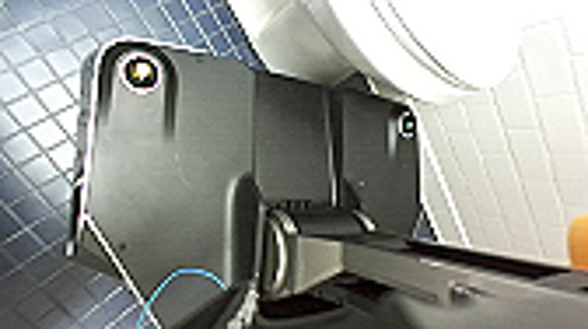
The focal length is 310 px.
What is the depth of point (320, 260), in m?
0.367
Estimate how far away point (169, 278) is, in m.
0.413
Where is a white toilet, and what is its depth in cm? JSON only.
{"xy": [432, 47], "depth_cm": 45.2}
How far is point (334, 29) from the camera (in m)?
0.506
